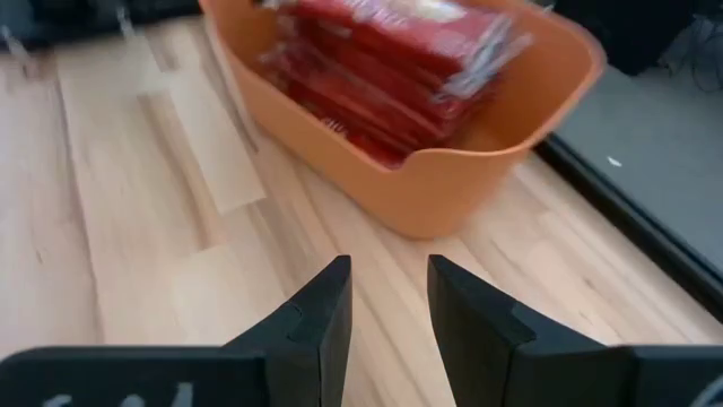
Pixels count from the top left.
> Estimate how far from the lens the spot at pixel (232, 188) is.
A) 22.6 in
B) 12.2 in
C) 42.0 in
B
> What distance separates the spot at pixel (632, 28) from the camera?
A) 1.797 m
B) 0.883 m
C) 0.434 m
A
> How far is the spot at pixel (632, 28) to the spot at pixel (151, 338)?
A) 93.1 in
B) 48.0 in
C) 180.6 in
A
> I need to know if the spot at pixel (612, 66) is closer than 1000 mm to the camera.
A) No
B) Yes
A
